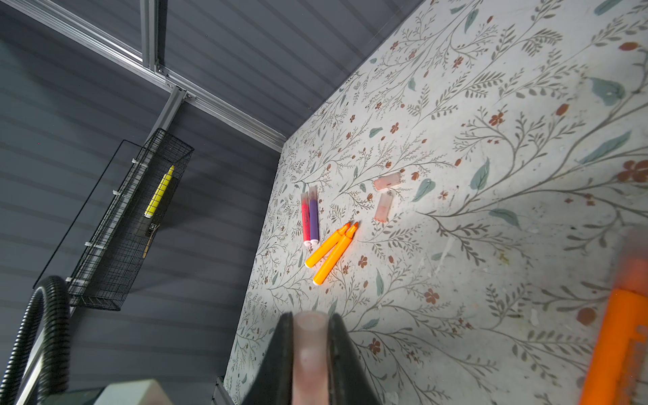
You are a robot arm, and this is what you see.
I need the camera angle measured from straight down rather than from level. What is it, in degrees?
60
